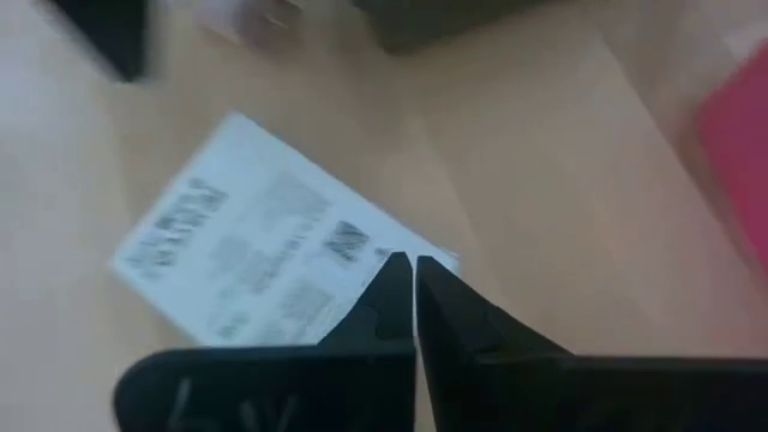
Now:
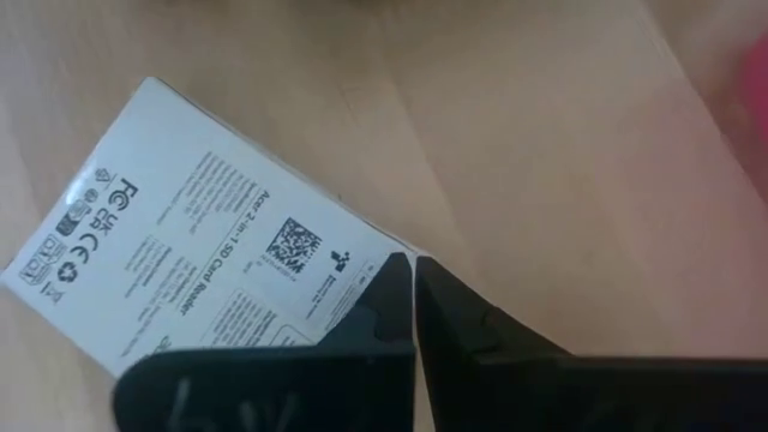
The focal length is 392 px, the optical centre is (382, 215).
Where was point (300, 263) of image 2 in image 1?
[352, 256]
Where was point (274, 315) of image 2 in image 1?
[330, 297]
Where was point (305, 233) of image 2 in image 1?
[354, 233]
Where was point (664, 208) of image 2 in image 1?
[641, 224]
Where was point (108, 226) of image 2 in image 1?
[199, 223]
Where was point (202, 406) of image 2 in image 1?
on the gripper
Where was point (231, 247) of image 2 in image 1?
[295, 242]
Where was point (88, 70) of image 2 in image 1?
[181, 103]
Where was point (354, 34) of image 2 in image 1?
[395, 82]
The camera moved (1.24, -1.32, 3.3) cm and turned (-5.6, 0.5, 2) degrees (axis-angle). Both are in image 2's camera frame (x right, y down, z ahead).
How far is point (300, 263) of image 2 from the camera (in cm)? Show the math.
Match in image 1: (352, 256)
Lens distortion: small
Corrected for the turn = (352, 256) rotated by (5.6, -0.5, -2) degrees = (350, 219)
Parallax in x = 350 - 300 = 50 px
Pixels from centre = 350 - 382 = -32 px
Depth = (focal length * move right - pixels from centre * move ahead) / parallax = (392 * 1.24 - (-32) * 3.3) / 50 = (486.08 - (-105.6)) / 50 = 591.68 / 50 = 11.8 cm
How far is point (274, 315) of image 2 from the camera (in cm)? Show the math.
Match in image 1: (330, 297)
Lens distortion: small
Corrected for the turn = (330, 297) rotated by (5.6, -0.5, -2) degrees = (330, 260)
Parallax in x = 330 - 274 = 56 px
Pixels from centre = 330 - 382 = -52 px
Depth = (focal length * move right - pixels from centre * move ahead) / parallax = (392 * 1.24 - (-52) * 3.3) / 56 = (486.08 - (-171.6)) / 56 = 657.68 / 56 = 11.7 cm
